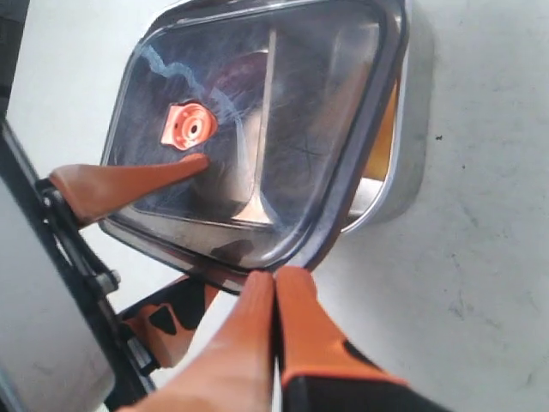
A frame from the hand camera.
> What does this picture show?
A gripper with orange fingers is at a metal container with a see-through, dark-rimmed lid sitting askew on it, on a pale surface.
> How far away from the viewer does point (483, 237) sit, in metres? Answer in JSON.
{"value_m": 0.220}
> Camera distance of the orange valve @ (190, 128), in metres? Answer in JSON.
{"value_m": 0.243}
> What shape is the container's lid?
It is a rectangle with rounded corners.
> Camera distance of point (496, 129), in metres? Answer in JSON.
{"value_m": 0.223}
> depth check: point (356, 145) vs the worktop @ (480, 258), which is farther
Answer in JSON.
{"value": "worktop @ (480, 258)"}
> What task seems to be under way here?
The gripper seems to be putting a lid on a container or taking it off.
